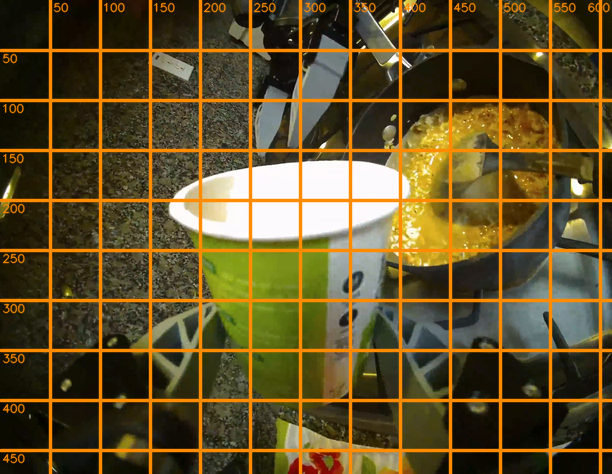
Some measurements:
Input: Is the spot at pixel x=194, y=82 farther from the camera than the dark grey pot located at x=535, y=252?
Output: yes
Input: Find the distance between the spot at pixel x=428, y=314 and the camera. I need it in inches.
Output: roughly 8.5 in
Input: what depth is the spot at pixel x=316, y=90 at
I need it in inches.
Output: roughly 6.6 in
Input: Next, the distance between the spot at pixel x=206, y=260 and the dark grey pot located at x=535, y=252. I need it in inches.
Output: roughly 6.1 in
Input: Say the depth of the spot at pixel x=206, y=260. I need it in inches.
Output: roughly 2.9 in
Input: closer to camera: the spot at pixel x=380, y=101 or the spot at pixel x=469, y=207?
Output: the spot at pixel x=469, y=207
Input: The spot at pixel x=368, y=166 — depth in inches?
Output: roughly 4.1 in
